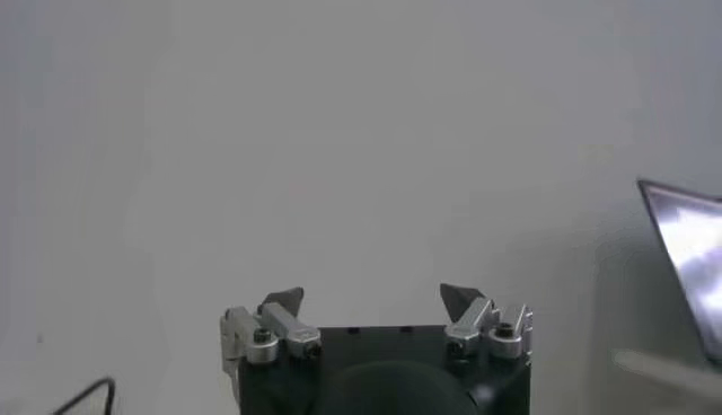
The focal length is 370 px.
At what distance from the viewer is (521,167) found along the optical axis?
0.57m

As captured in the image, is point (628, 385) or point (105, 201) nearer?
point (105, 201)

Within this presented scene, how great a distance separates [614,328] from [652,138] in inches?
12.82

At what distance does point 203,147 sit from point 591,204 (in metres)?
0.58

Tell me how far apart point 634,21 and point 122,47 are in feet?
2.66

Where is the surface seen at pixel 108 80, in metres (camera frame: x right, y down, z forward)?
(-0.335, -0.175, 0.484)

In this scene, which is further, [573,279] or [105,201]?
[573,279]

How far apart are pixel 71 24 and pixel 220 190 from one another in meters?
0.29

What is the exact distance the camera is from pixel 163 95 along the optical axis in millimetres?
492

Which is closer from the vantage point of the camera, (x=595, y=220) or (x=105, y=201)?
(x=105, y=201)

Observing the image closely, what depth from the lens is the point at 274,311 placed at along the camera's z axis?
178mm

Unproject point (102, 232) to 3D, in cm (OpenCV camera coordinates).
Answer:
(-33.3, 2.4, 46.9)

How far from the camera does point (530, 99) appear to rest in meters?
0.58

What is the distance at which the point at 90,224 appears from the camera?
46.8 centimetres

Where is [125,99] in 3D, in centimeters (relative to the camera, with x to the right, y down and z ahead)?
(-31.3, -15.1, 48.5)

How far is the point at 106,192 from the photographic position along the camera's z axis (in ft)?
1.56

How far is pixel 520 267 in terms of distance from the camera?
0.55 m

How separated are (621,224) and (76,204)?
0.79 m

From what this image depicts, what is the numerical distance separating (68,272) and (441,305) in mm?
487

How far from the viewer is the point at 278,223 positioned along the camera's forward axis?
0.50m

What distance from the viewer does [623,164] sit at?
1.977 ft
